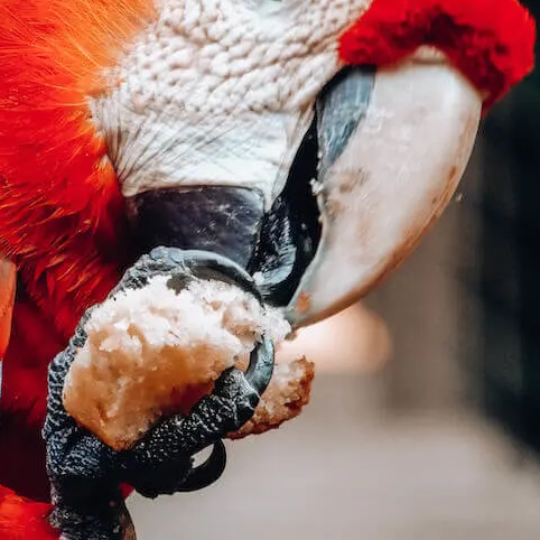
the piece of cake at pixel <175, 359> z-depth: 44.9 centimeters
